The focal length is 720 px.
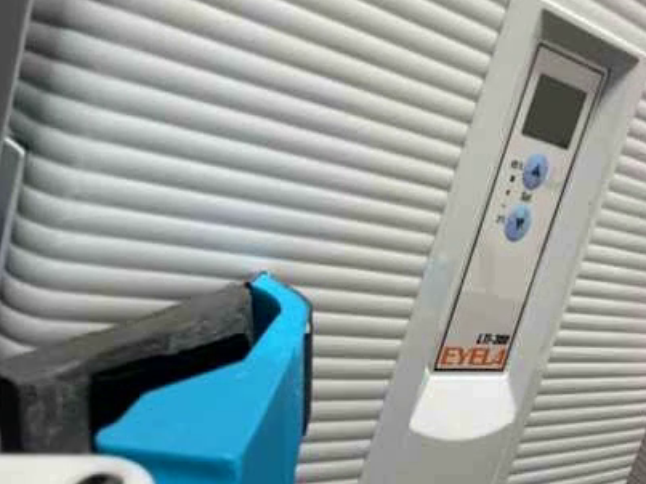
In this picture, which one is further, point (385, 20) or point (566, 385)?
point (566, 385)

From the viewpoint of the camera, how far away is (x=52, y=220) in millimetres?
165

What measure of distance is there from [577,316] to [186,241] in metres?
0.171

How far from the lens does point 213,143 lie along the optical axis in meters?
0.176

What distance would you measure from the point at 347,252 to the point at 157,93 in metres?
0.072

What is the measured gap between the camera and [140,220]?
173mm

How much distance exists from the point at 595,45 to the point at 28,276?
18.6cm

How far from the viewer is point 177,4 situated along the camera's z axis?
0.529ft

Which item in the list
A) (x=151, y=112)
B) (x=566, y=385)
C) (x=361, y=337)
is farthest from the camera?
(x=566, y=385)

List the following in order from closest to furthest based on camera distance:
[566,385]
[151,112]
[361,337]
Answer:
1. [151,112]
2. [361,337]
3. [566,385]

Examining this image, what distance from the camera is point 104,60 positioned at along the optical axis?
0.159 m

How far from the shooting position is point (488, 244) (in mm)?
242

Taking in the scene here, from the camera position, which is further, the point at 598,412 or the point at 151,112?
the point at 598,412

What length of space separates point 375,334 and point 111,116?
10.6cm

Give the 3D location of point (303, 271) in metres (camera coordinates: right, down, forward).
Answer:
(-0.005, 0.008, 0.202)

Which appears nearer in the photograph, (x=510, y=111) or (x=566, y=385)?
(x=510, y=111)

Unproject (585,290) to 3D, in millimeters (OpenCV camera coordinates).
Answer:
(101, 19, 281)

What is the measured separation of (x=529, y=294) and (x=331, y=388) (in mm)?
88

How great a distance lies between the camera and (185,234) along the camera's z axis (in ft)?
0.590

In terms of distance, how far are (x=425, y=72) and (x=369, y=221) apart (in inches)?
1.78

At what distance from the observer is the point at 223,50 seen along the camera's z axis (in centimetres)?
17.0

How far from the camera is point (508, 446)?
0.931ft

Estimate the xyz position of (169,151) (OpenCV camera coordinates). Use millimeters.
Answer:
(-37, -22, 172)
